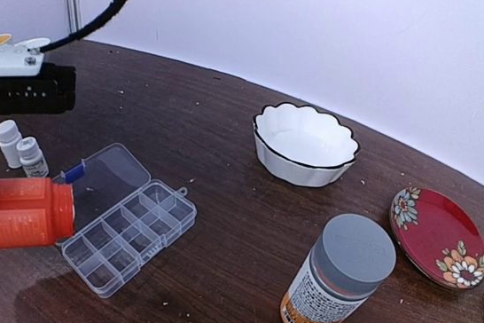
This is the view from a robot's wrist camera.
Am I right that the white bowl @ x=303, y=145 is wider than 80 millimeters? yes
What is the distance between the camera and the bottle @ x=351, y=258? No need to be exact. approximately 163 millimeters
